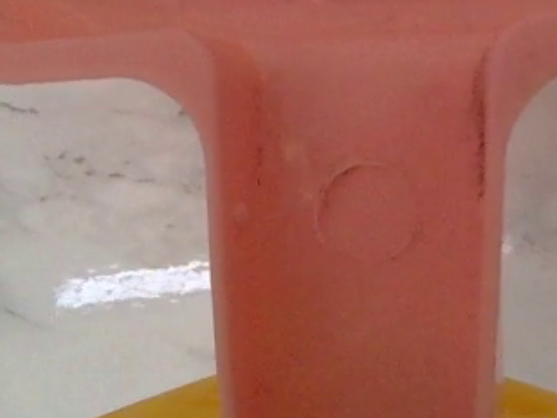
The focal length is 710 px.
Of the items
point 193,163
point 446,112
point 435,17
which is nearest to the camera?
point 446,112

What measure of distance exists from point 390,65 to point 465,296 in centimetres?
2.3

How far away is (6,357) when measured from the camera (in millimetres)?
162

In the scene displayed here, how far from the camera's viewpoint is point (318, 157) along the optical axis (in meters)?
0.07

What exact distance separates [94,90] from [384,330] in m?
0.08

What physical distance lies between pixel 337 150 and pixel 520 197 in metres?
0.07

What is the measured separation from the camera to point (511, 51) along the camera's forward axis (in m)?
0.06

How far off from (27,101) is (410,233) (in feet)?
0.30

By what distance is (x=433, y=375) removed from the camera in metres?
0.07

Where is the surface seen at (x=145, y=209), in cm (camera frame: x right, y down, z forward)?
(-2.5, 0.0, 14.0)

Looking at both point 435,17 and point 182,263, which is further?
point 182,263

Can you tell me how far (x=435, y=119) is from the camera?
0.209 ft

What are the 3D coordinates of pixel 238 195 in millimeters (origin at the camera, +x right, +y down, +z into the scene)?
(-3, -1, 65)

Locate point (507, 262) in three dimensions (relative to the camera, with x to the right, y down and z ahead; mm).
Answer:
(42, 10, 129)

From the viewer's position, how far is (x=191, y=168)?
134 millimetres

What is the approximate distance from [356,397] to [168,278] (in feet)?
0.27

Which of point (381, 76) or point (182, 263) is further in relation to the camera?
point (182, 263)

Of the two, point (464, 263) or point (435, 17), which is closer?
point (464, 263)

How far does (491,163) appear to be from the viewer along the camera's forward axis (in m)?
0.06

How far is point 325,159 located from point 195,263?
81mm

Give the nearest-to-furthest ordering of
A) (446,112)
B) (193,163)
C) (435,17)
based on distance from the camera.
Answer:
(446,112) → (435,17) → (193,163)

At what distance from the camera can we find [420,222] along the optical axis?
65 mm

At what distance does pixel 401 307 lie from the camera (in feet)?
0.22
